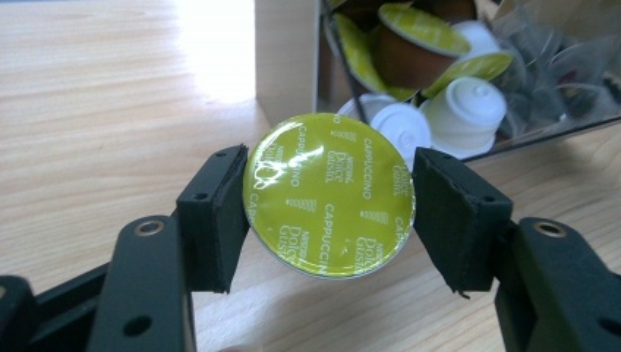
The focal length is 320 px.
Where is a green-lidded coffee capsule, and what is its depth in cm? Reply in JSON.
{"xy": [328, 187], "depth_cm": 9.4}
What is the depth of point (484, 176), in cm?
25.2
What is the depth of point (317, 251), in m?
0.09
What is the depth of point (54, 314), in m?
0.06
